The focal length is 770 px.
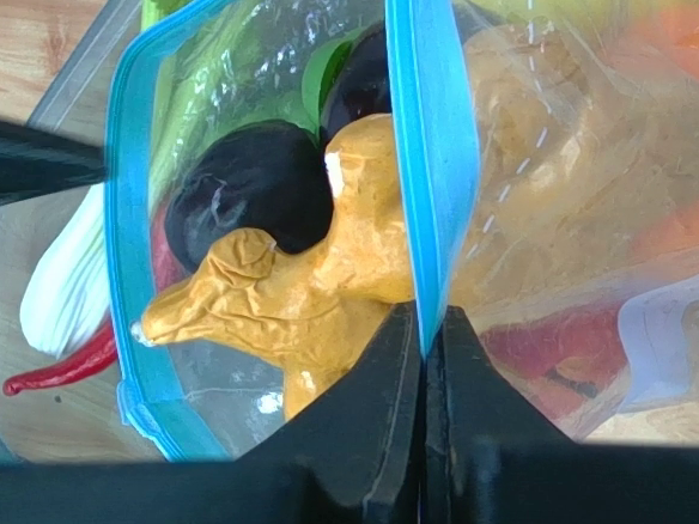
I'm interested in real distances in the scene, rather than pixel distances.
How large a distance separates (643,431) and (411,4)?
0.287 metres

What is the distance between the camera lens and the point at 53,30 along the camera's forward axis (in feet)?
1.686

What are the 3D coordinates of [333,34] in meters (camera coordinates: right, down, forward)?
(-0.004, -0.060, 0.201)

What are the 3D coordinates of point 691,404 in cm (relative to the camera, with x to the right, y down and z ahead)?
(15.4, 6.4, 33.7)

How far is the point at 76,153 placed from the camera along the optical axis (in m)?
0.205

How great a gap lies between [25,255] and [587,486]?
1.807ft

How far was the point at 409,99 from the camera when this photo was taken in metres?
0.122

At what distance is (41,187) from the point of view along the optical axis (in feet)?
0.695

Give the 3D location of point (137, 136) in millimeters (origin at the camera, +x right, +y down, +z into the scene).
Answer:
(-60, -36, 226)

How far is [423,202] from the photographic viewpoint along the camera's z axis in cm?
12.2

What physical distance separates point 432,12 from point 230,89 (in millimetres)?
104

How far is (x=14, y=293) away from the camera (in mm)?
551

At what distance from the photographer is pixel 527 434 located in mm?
82

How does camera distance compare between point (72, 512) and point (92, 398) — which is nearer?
point (72, 512)

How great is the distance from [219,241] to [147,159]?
0.212 feet

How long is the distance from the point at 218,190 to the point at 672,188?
115mm

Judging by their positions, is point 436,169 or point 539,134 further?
point 539,134

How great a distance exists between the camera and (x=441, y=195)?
0.405 feet

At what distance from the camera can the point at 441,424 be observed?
0.089 meters

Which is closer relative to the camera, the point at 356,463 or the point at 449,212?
the point at 356,463

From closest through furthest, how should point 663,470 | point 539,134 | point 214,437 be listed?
point 663,470 < point 539,134 < point 214,437

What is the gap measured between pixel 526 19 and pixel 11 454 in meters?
0.518

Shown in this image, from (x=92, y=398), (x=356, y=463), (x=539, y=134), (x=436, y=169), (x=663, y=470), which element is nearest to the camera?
(x=663, y=470)
